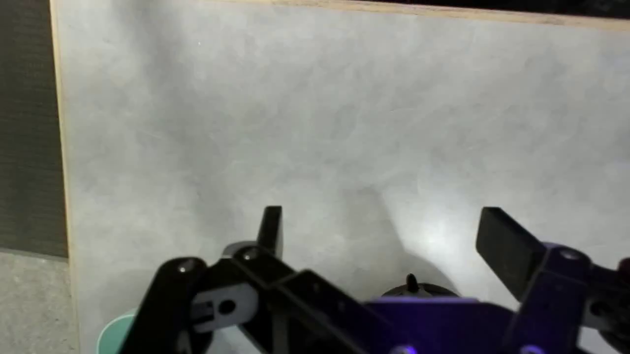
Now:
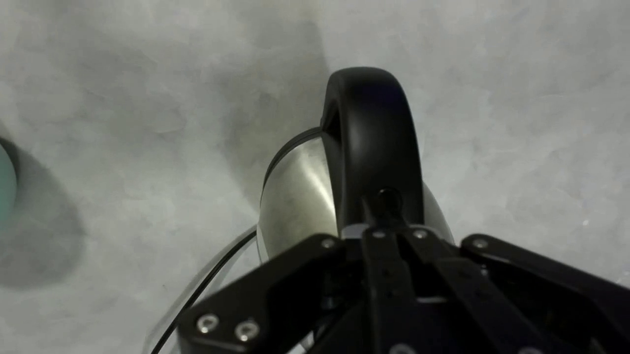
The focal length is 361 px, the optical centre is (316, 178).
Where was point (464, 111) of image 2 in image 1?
hidden
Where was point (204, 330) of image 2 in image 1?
on the gripper
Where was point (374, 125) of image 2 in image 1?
out of view
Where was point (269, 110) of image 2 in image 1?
[362, 278]
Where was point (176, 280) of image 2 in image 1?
out of view
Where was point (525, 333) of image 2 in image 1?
on the gripper
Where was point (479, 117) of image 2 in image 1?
hidden
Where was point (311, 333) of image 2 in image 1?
on the gripper
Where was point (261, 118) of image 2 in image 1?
[357, 283]
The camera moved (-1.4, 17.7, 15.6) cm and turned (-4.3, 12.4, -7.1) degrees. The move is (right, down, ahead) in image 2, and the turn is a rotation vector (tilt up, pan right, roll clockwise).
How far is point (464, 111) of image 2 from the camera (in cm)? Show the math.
In image 1: hidden, so can't triangulate
Depth by eye: about 39.2 cm
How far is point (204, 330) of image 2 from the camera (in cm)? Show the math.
In image 1: it moves with the camera, so can't triangulate
Depth by eye: about 8.3 cm
